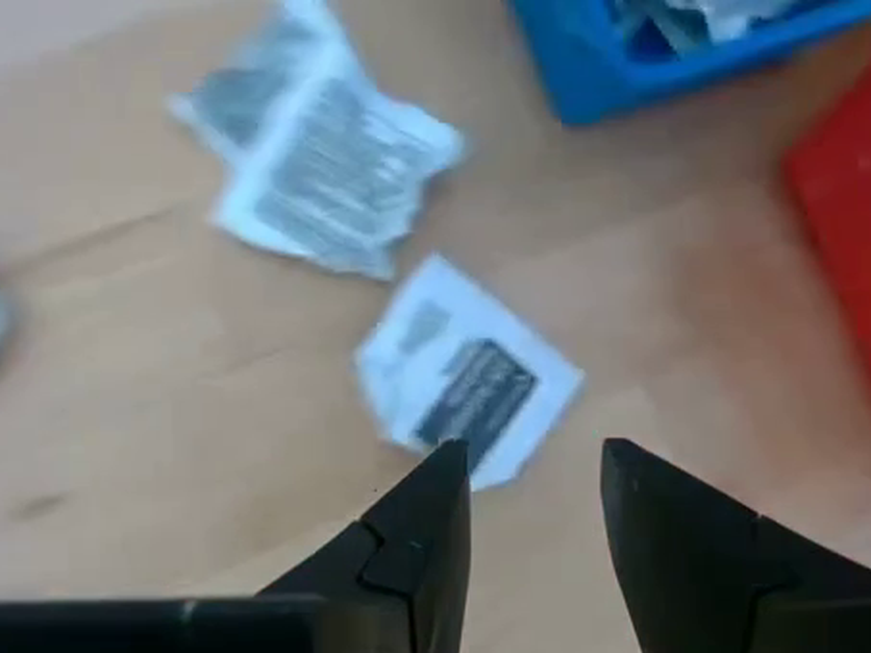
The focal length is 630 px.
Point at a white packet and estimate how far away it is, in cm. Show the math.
Location: (466, 381)
Opposite edges: (380, 322), (540, 442)
Span in the image = √((540 − 380)² + (442 − 322)²) = 200 px
Physical span ≈ 5.5 cm
Distance from the camera = focal length × physical span / span in the image = 630 × 5.5 / 200 = 17.3 cm
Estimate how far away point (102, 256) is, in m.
0.159
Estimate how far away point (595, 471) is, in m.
0.178
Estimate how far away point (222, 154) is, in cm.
16.5
